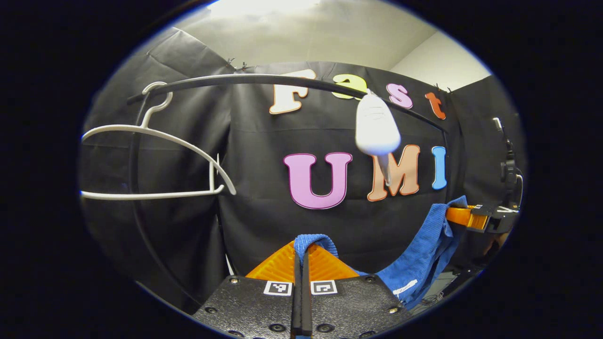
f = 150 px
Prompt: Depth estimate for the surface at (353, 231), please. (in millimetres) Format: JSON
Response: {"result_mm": 621}

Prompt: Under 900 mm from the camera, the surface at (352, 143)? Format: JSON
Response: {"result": true}

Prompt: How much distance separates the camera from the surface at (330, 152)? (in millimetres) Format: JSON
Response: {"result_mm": 655}

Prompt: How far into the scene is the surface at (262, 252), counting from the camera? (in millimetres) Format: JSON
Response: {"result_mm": 611}

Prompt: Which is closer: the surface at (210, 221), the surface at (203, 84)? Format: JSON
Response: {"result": "surface at (203, 84)"}

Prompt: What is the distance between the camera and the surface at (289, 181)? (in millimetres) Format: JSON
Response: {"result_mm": 654}

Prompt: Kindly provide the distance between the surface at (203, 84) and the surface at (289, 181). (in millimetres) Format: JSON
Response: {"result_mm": 557}

